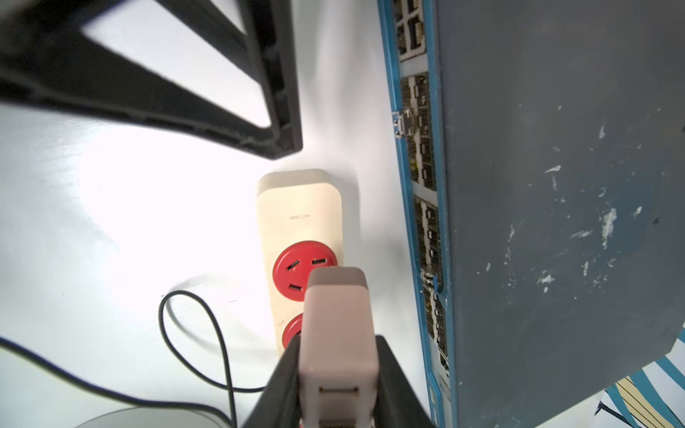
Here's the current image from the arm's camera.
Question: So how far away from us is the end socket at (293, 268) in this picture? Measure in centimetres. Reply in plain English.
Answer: The estimated depth of the end socket at (293, 268) from the camera is 13 cm.

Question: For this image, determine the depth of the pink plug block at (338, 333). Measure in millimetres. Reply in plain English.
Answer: The depth of the pink plug block at (338, 333) is 83 mm.

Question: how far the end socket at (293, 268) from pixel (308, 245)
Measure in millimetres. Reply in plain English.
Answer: The end socket at (293, 268) and pixel (308, 245) are 15 mm apart.

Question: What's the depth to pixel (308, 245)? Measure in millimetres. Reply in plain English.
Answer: The distance between the lens and pixel (308, 245) is 128 mm.

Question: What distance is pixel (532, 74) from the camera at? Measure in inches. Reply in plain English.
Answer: Relative to the camera, pixel (532, 74) sits at a depth of 5 in.

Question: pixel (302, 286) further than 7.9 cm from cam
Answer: Yes.

